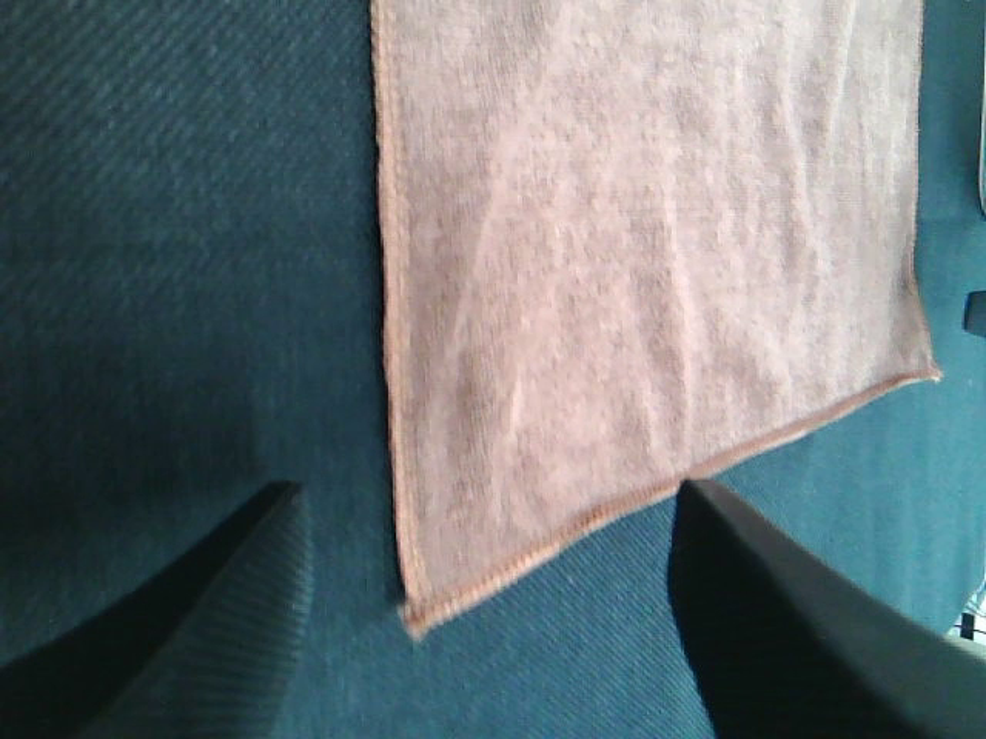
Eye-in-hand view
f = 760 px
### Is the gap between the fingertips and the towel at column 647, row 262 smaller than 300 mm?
Yes

